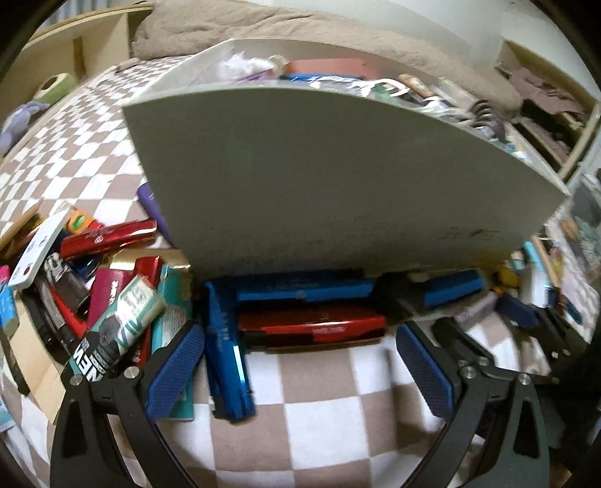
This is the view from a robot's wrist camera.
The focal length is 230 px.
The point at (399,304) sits 12.2 cm from the camera.
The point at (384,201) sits 9.6 cm from the camera.
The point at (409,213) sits 10.4 cm from the camera.
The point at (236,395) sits 9.4 cm from the camera.
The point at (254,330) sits 11.0 cm from the camera.
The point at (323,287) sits 12.9 cm from the camera.
